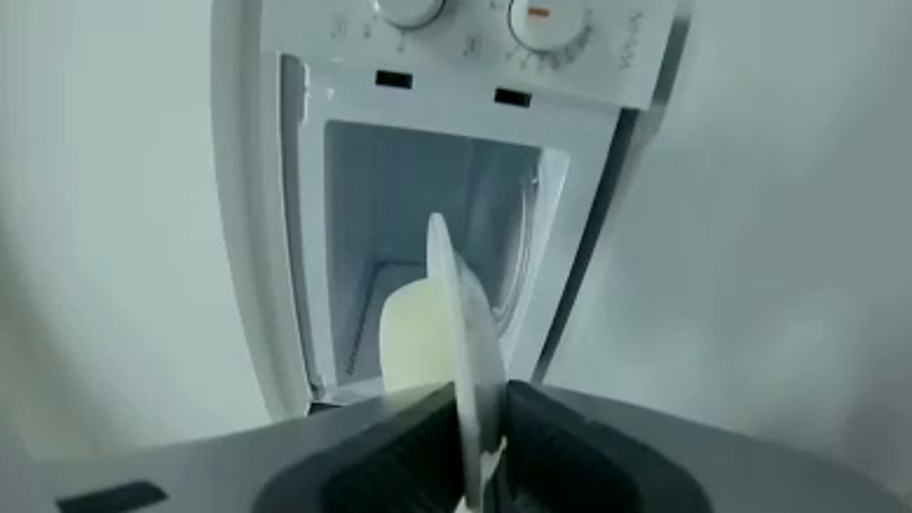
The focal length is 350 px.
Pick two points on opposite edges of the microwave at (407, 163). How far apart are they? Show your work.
Real size ≈ 24.2 cm
Edges: (276, 156), (609, 175)
Size in pixels = √((609 - 276)² + (175 - 156)²) = 334 px
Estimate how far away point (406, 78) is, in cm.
21.3
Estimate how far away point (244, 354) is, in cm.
108.1
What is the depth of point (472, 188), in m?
0.540
